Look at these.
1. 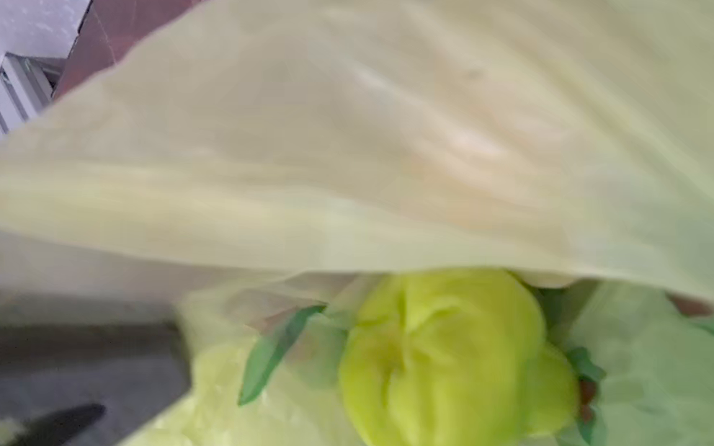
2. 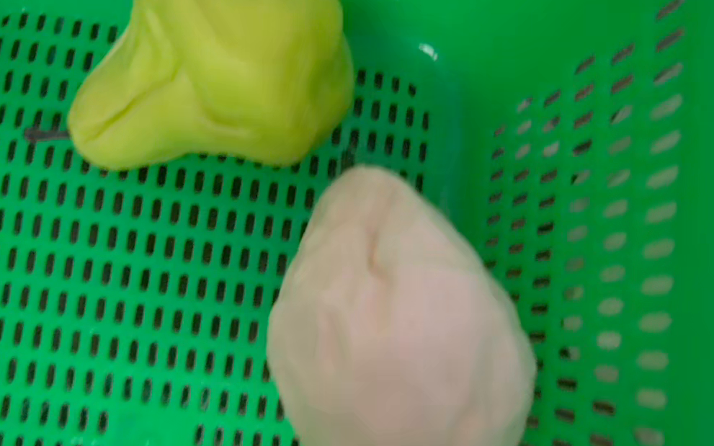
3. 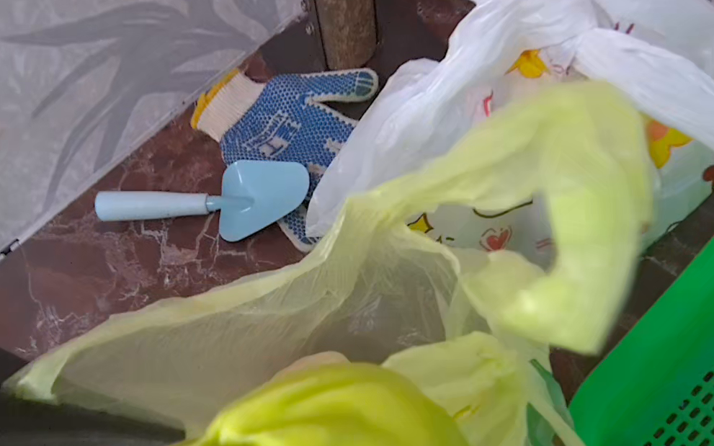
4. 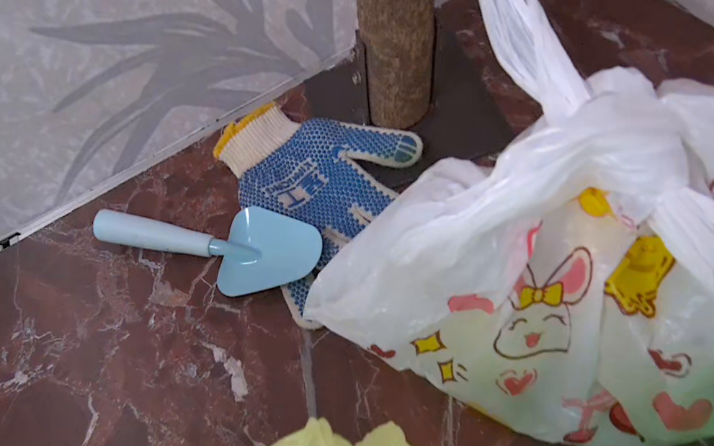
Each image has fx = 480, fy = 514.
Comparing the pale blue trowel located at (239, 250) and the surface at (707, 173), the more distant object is the pale blue trowel located at (239, 250).
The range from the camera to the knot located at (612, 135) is 0.207 metres.
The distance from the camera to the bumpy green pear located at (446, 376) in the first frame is 0.130 metres.
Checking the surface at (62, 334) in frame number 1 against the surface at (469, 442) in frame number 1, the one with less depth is the surface at (62, 334) in frame number 1.
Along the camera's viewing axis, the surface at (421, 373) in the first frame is 0.131 metres out.
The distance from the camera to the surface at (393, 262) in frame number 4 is 0.245 metres.
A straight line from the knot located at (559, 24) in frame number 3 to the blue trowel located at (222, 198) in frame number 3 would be 0.282 metres long.
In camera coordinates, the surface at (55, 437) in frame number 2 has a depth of 0.149 metres.
